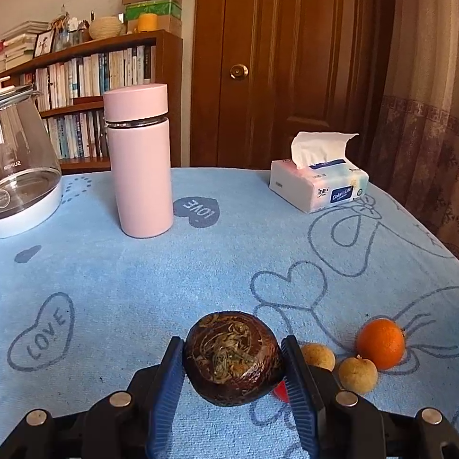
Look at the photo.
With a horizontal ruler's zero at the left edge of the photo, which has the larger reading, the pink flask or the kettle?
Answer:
the pink flask
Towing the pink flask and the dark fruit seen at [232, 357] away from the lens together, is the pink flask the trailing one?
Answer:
no
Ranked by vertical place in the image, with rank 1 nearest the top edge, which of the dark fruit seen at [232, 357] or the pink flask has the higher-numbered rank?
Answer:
the dark fruit
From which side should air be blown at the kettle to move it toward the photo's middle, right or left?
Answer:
left
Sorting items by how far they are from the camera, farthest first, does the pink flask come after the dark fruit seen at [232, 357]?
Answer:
no
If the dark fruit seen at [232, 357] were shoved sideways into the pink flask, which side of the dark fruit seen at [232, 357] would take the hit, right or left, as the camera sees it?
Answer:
left
